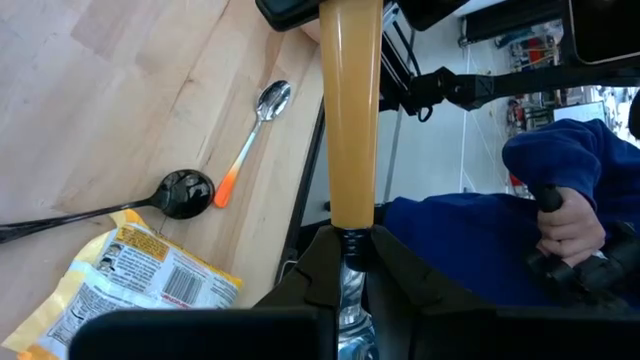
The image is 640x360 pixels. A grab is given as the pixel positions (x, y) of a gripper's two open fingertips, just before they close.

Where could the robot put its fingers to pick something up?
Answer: [[257, 84], [286, 113]]

